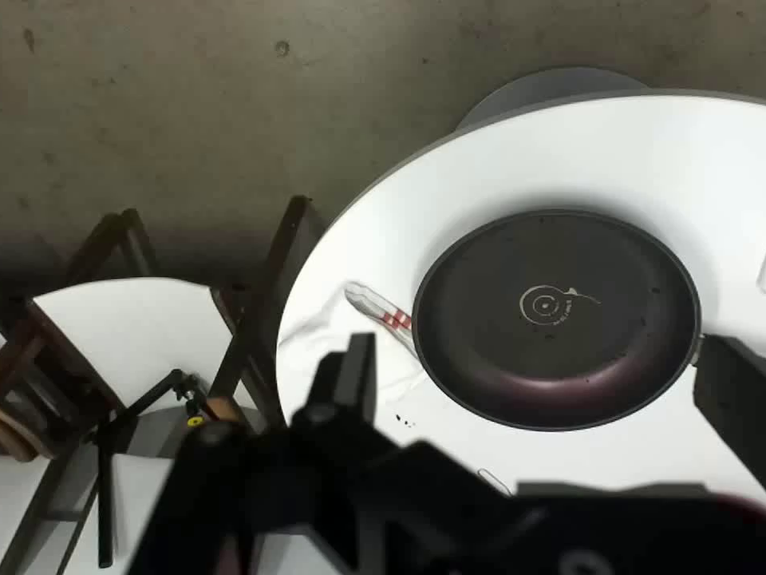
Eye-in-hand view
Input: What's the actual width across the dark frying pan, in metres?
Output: 0.321
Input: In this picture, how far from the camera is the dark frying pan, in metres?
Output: 0.711
